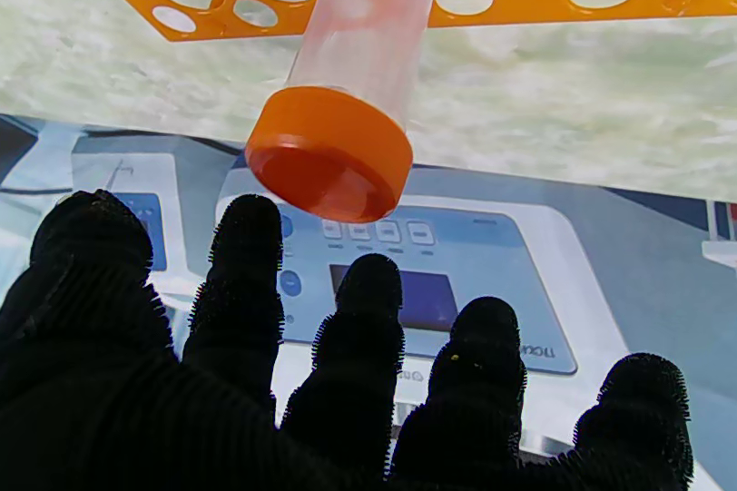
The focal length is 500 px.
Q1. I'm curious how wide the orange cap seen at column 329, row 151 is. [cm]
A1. Approximately 3.2 centimeters.

